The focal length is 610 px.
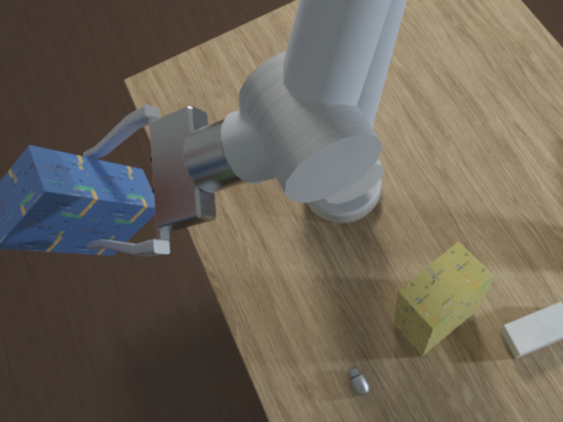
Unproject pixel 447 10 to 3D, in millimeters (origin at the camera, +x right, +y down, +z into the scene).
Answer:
(290, -351, 1067)

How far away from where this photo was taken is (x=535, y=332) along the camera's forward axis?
2.638 ft

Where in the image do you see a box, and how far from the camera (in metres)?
(440, 297), 0.700 metres

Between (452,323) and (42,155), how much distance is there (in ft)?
1.745

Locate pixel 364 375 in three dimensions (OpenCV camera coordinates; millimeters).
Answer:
(115, 227, 842)

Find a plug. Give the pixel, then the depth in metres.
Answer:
(358, 382), 0.817 metres

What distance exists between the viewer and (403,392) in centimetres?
82.6

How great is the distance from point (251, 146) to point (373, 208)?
446mm

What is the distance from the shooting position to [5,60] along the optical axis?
211.6 cm

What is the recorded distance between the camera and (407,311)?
29.14 inches

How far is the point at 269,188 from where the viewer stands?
978 millimetres

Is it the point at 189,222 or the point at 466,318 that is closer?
the point at 189,222

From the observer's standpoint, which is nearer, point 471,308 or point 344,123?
point 344,123

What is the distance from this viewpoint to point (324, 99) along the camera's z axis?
48.4 centimetres

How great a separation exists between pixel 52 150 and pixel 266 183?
39.3cm

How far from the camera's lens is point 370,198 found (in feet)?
2.978

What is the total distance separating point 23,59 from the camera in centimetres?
210.5

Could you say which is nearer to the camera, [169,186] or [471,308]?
[169,186]

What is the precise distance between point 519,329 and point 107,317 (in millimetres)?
1193
